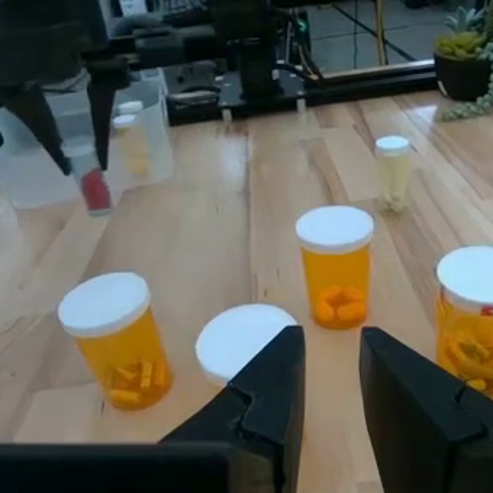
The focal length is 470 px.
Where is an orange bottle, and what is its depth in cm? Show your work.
Position in the image: (337, 268)
Opposite edges: (335, 206), (335, 328)
Size in pixels = 328 - 206 = 122 px
Actual size ~ 7.7 cm
Depth = focal length * actual size / size in pixels = 470 * 7.7 / 122 = 29.7 cm
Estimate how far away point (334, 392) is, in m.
0.26
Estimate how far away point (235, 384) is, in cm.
7.5
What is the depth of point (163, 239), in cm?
42.1
